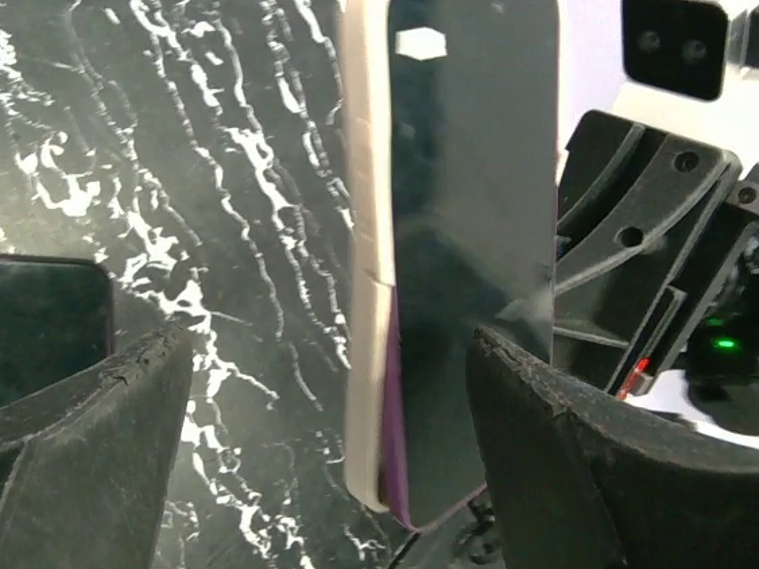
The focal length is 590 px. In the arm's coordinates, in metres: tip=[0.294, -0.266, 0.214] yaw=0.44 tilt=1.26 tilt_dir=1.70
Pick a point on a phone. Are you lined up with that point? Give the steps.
Phone: pixel (452, 18)
Spot straight below the gripper: (326, 336)
Offset right in the picture ≈ -0.006 m (measured parallel to the ground, though from here the point appears right of the landing spot)
Offset up in the picture ≈ 0.066 m
Picture right, in the arm's axes = (cos(yaw), sin(yaw)) = (cos(0.44), sin(0.44)) = (0.905, 0.426)
Picture up, in the arm's axes = (-sin(yaw), cos(yaw)) = (-0.426, 0.905)
Move = offset right · picture right + offset up · picture up = -0.006 · (0.905, 0.426) + 0.066 · (-0.426, 0.905) = (-0.034, 0.057) m
Target = tip + move = (0.294, -0.266) + (-0.034, 0.057) = (0.260, -0.209) m
Length of the move = √((-0.034)² + 0.057²) = 0.066 m
Lined up (within 0.02 m)? 0.066 ≥ 0.02, so no
